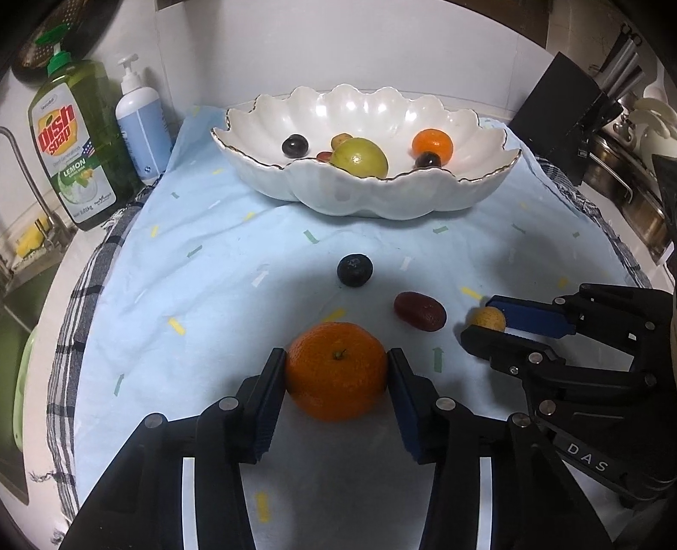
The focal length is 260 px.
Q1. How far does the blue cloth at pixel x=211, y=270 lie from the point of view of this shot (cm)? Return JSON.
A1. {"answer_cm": 16.8}

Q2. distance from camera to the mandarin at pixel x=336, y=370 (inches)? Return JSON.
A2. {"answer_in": 3.7}

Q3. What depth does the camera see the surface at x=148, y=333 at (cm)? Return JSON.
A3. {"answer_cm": 13.5}

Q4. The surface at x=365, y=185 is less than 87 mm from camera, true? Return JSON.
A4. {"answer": false}

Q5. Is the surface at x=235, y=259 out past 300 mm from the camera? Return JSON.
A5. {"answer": false}

